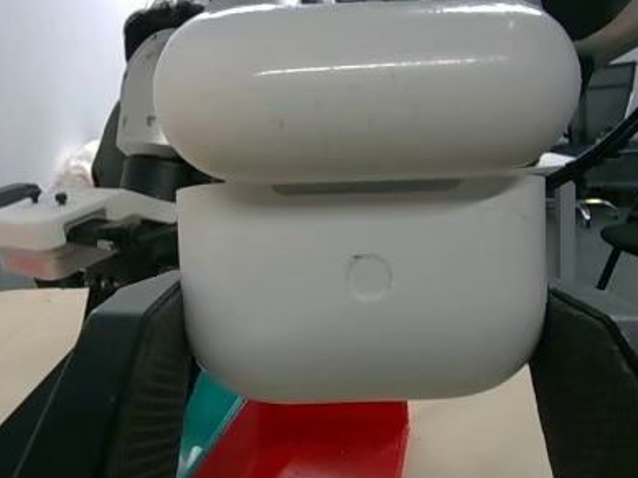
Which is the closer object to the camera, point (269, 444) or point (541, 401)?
point (541, 401)

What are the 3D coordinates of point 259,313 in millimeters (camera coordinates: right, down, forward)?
(-8, 10, 84)

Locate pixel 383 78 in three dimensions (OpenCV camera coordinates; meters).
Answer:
(0.007, -0.018, 0.073)

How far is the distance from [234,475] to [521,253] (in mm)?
258

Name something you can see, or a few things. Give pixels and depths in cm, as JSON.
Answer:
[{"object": "case", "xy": [366, 220], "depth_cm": 8.2}]

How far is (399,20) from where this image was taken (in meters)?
0.076

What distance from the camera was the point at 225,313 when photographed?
3.35 inches

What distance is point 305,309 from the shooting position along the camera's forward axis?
83 millimetres

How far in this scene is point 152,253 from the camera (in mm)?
268

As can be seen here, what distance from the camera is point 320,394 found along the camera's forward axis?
0.288 ft

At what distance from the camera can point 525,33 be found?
75 mm

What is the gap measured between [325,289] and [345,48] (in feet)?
0.096

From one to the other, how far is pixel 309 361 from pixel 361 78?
0.120 ft

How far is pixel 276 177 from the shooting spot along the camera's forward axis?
0.080 meters

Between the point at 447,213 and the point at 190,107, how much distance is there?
0.034 meters

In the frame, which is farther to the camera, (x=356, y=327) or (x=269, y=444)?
(x=269, y=444)

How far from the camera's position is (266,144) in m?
0.076

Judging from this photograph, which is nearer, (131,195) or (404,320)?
(404,320)
